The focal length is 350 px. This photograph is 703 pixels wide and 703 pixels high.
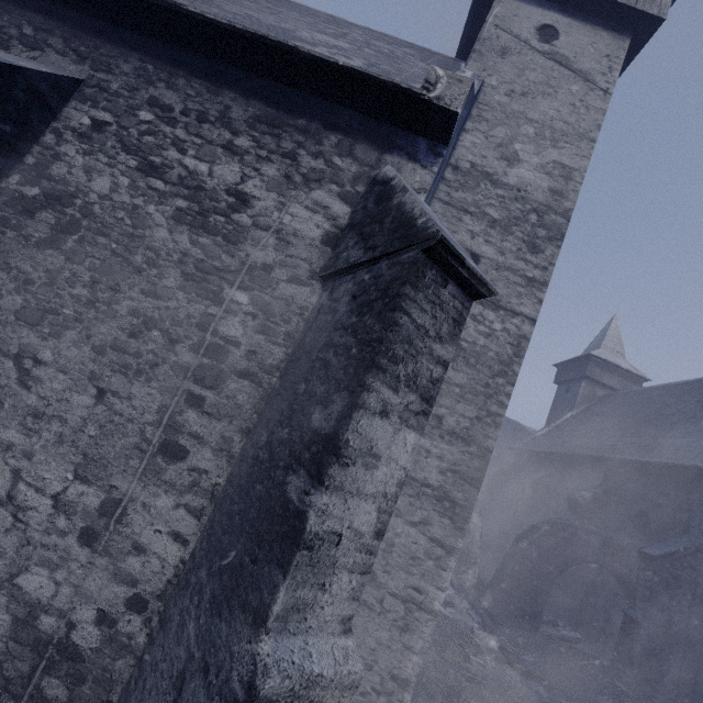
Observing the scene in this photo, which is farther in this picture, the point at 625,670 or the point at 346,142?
the point at 625,670

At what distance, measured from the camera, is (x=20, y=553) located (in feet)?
9.95

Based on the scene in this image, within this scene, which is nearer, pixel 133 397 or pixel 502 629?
pixel 133 397

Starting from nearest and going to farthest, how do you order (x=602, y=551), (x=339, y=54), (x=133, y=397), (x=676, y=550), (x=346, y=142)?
(x=133, y=397) → (x=346, y=142) → (x=339, y=54) → (x=676, y=550) → (x=602, y=551)

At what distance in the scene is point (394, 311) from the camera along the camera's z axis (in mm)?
2221

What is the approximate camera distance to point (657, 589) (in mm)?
10406

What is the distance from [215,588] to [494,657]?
9330mm

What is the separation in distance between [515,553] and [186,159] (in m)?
14.2

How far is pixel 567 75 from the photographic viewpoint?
7363 mm

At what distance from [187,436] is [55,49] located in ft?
16.5

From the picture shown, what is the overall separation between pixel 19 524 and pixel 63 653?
1.12m

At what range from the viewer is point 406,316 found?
7.45ft

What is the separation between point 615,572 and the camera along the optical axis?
38.0ft

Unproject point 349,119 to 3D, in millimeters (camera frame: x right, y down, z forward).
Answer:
(-19, -2742, 4148)

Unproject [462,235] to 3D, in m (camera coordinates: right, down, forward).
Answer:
(2.06, -2.14, 6.50)

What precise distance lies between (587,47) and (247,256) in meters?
9.09

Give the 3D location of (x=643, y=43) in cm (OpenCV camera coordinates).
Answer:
(645, -681, 777)

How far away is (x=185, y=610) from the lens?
2.65 metres

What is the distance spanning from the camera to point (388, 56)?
6941 mm

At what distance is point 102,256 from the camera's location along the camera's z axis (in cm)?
368

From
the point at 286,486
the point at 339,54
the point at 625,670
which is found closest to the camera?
the point at 286,486

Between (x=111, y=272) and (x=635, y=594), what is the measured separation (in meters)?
15.7

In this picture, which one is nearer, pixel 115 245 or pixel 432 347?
pixel 432 347
